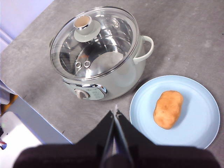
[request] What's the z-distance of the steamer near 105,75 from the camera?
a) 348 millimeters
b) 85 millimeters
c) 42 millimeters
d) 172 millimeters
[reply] a)
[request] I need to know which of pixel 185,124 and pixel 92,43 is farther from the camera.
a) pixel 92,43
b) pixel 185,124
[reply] a)
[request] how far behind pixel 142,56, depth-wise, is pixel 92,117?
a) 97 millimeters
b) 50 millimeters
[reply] a)
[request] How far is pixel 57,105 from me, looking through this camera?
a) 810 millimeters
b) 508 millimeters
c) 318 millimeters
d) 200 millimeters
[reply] b)
